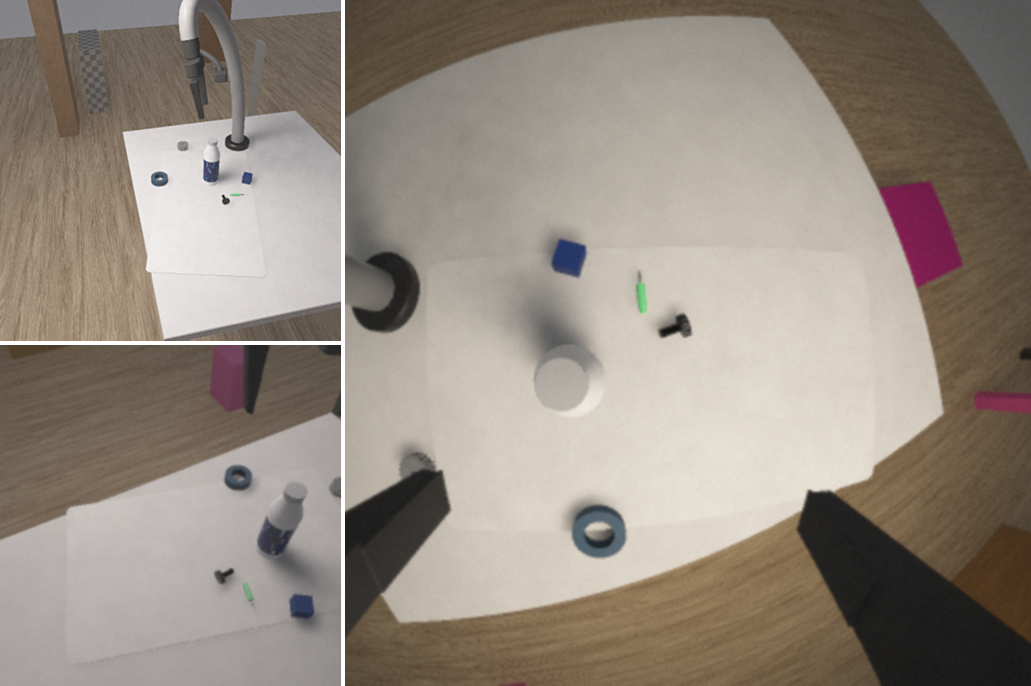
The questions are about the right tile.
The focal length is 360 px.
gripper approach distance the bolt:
27.0 centimetres.
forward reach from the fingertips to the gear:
19.9 centimetres.
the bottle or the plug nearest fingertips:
The bottle.
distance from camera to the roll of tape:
33.2 centimetres.
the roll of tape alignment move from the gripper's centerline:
Left 4.2 centimetres, then down 20.4 centimetres.
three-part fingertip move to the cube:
Left 6.9 centimetres, then up 8.6 centimetres, then forward 25.9 centimetres.
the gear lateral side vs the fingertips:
Left.
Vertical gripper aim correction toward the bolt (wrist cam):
Up.
